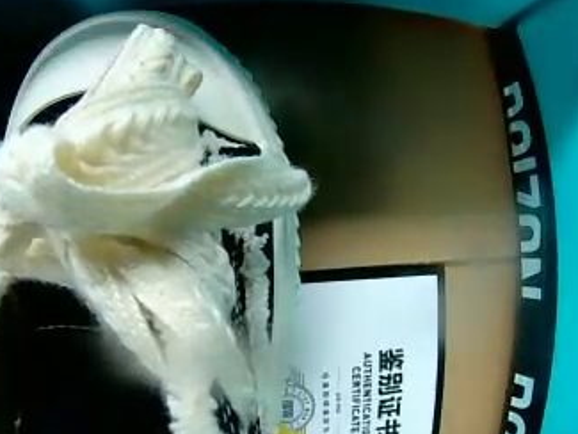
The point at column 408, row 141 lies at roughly 17.6 cm from the camera.
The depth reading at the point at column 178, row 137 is 7.4 cm.
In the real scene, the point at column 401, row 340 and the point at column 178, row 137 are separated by 14.1 cm, point to point.
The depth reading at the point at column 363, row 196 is 17.1 cm.
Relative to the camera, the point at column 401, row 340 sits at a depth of 16.7 cm.
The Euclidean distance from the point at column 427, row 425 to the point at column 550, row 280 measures 9.8 cm.
